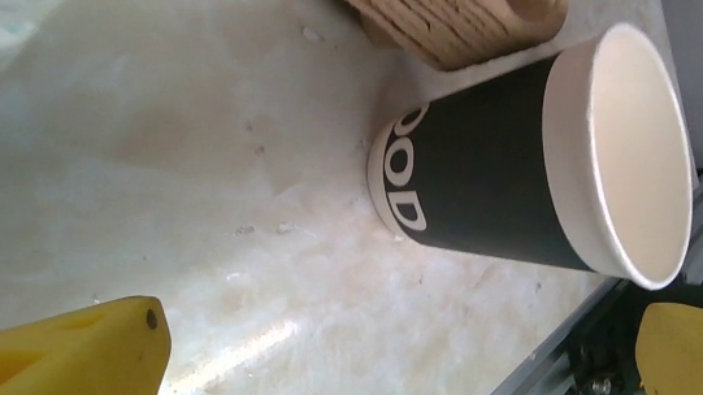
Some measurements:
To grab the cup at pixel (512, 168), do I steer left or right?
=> Going by the photo, right.
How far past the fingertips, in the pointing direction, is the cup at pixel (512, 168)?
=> 7.2 centimeters more.
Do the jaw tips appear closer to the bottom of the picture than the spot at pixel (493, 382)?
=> No.
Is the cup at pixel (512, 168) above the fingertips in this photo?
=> Yes.
